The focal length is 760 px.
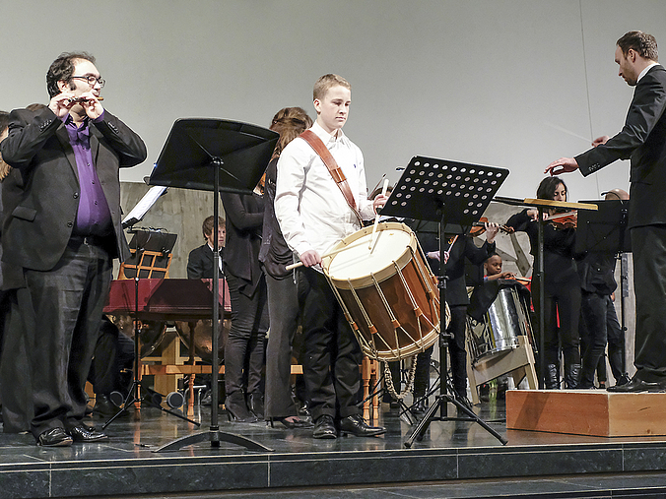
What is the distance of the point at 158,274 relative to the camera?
6344 mm

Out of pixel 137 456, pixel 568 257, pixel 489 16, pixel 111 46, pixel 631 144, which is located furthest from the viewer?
pixel 489 16

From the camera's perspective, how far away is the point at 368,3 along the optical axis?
27.1ft

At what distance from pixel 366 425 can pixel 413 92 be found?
5.52 metres

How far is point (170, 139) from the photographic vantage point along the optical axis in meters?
2.97

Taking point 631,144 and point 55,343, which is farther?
point 631,144

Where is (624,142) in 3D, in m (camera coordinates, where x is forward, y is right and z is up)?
(3.78, 1.45, 0.54)

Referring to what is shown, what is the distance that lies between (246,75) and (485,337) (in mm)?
3725

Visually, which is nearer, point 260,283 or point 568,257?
point 260,283

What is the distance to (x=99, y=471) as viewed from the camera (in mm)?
2543

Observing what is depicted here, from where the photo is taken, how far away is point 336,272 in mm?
3307

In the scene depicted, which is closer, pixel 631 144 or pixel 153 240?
pixel 631 144

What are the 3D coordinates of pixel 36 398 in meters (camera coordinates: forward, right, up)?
(3.12, -1.22, -0.61)

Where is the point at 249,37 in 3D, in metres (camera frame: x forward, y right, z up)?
(7.79, -0.86, 2.18)

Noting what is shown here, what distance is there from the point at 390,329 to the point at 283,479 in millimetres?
904

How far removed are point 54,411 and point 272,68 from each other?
5.37m

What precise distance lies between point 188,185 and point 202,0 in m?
5.02

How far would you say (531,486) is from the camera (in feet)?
9.58

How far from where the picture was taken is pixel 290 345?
405 cm

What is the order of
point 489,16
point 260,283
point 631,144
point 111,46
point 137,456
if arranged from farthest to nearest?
1. point 489,16
2. point 111,46
3. point 260,283
4. point 631,144
5. point 137,456

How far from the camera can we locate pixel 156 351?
6836 millimetres

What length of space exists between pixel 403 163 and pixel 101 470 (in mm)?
6163

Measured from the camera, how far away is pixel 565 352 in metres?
5.91
